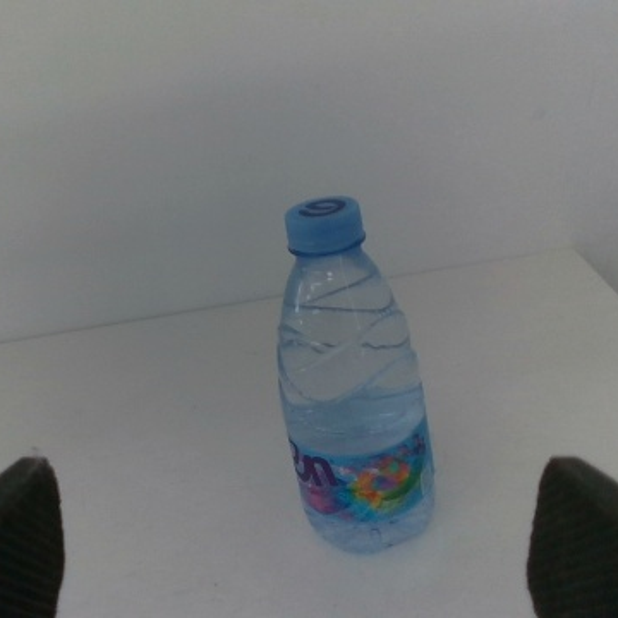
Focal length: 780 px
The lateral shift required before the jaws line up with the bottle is 3.2 cm right.
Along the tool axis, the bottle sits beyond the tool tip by 20.1 cm.
